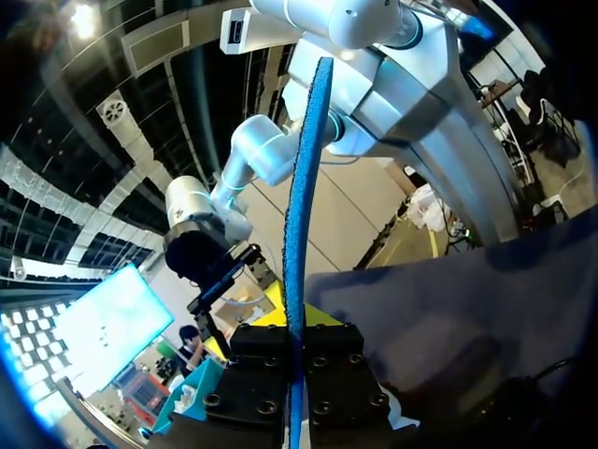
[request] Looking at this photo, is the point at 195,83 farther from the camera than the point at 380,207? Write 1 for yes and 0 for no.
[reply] 1
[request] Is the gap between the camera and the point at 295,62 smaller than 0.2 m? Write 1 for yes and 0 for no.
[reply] 0
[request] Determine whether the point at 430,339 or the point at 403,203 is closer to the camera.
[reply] point at 430,339
